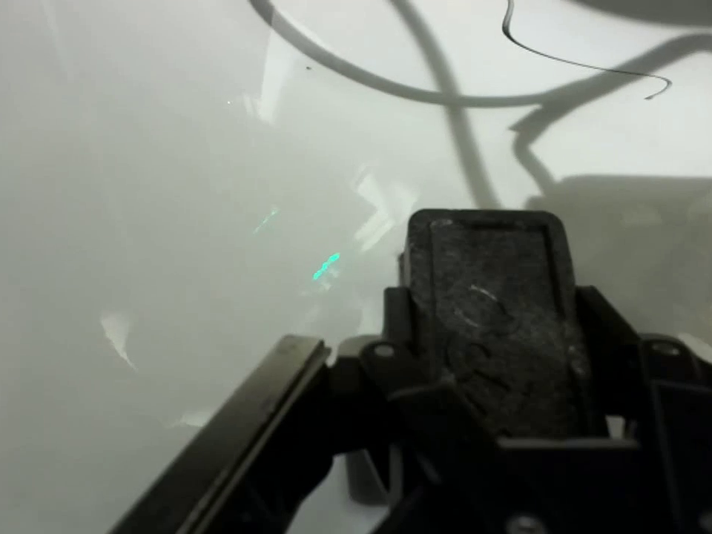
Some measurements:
Question: What depth would a depth sensor at the camera report for the eraser seen at x=492, y=297?
(A) 15.4 centimetres
(B) 32.1 centimetres
(C) 7.4 centimetres
(D) 3.5 centimetres
Answer: (A)

Question: Work out how far the surface at x=269, y=438 is from the camera's viewpoint.
(A) 45.2 centimetres
(B) 9.6 centimetres
(C) 27.0 centimetres
(D) 16.1 centimetres
Answer: (B)

Question: From the viewpoint of this shot, is the surface at x=526, y=320 under 10 centimetres away?
(A) No
(B) Yes
Answer: (A)

Question: Distance to the surface at x=445, y=345 exceeds distance to the surface at x=167, y=480 by how much?
(A) 5.6 centimetres
(B) 10.4 centimetres
(C) 19.6 centimetres
Answer: (A)

Question: distance camera the surface at x=431, y=336
(A) 8.9 centimetres
(B) 14.5 centimetres
(C) 5.5 centimetres
Answer: (B)

Question: What's the camera depth reading for the surface at x=282, y=358?
(A) 6.5 centimetres
(B) 21.5 centimetres
(C) 3.6 centimetres
(D) 11.8 centimetres
Answer: (D)

